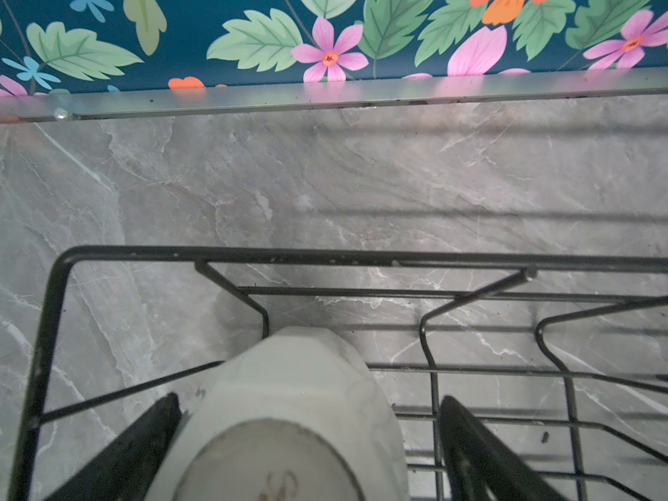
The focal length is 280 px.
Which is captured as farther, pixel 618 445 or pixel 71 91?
pixel 71 91

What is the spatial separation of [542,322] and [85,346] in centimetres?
32.3

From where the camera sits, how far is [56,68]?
217 millimetres

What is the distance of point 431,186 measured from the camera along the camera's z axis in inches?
8.81

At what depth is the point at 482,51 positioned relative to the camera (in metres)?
0.244

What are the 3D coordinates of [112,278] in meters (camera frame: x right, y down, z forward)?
(-0.169, 0.020, 0.197)

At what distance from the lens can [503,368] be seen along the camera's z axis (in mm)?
201

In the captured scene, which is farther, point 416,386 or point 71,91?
point 71,91

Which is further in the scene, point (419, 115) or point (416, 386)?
point (419, 115)

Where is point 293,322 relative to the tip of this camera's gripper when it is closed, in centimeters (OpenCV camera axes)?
(-2.1, -0.4, 10.6)

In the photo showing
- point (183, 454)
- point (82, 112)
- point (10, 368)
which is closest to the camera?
point (183, 454)

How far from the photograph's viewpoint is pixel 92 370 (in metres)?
0.185

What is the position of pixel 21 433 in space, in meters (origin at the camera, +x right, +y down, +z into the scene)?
(-0.095, 0.052, 0.075)

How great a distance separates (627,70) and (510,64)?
0.105 metres

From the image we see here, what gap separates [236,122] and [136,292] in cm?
14.7

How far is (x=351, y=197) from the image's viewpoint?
0.219 meters

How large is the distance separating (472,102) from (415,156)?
67mm

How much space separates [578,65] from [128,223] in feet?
1.318

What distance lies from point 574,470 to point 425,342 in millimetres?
116

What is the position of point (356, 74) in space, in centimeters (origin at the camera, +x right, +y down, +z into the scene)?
(1.8, -14.6, 25.4)

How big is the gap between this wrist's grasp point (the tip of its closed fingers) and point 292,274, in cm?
12.0

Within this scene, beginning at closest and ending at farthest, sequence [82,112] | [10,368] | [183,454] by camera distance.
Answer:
1. [183,454]
2. [10,368]
3. [82,112]

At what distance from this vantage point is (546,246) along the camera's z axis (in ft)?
0.721

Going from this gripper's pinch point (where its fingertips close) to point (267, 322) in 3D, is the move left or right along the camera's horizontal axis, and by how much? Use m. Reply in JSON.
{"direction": "left", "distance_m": 0.039}

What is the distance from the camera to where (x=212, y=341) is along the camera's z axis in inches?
7.61

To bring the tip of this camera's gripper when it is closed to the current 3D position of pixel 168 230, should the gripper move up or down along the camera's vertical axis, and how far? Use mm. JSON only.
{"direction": "up", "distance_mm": 66}

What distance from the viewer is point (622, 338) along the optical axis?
0.690 ft
